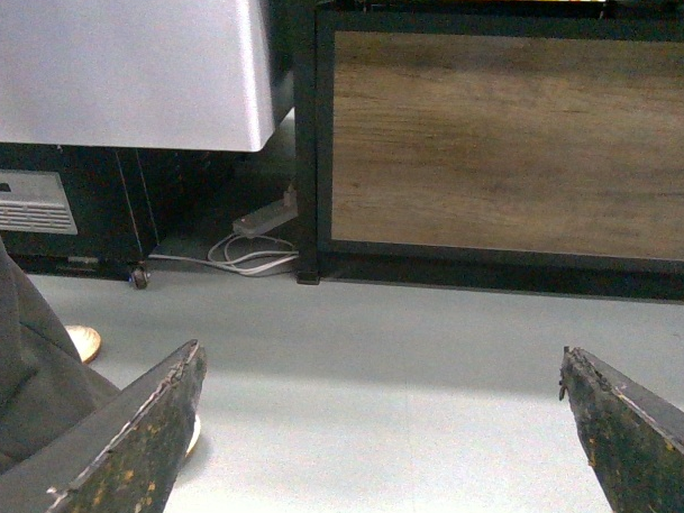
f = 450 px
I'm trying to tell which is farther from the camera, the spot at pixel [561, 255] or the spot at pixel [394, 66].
the spot at pixel [561, 255]

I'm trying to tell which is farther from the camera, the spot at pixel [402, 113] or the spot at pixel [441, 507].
the spot at pixel [402, 113]

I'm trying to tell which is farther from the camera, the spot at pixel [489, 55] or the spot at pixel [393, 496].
the spot at pixel [489, 55]

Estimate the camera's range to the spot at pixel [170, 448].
8.2 cm

